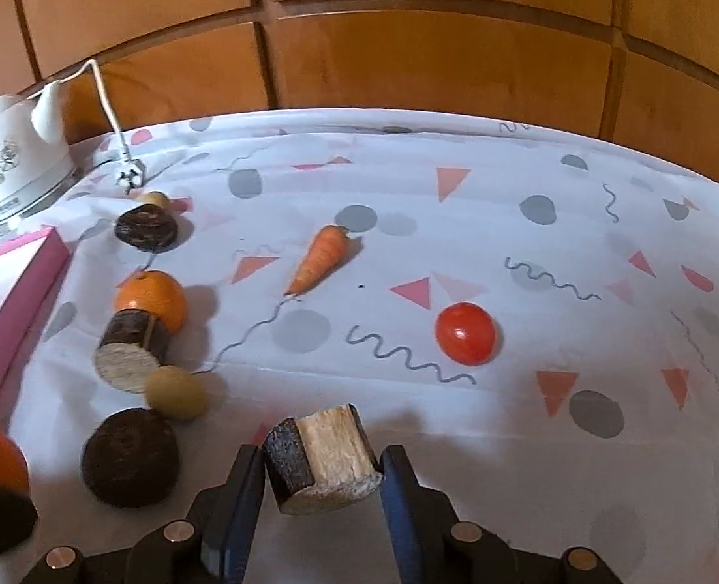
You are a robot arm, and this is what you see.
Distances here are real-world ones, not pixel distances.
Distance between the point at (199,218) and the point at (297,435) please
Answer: Around 24.7 centimetres
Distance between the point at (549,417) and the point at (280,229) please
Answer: Around 21.5 centimetres
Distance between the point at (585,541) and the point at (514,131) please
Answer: Around 38.1 centimetres
